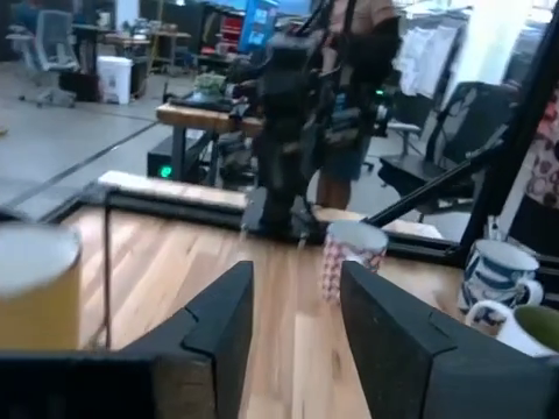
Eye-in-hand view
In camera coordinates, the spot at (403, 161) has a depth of 238 cm.
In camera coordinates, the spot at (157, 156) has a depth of 223 cm.
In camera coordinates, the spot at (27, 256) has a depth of 27 cm.
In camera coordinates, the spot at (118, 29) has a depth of 475 cm.
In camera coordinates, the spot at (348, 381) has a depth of 42 cm.
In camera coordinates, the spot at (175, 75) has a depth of 491 cm.
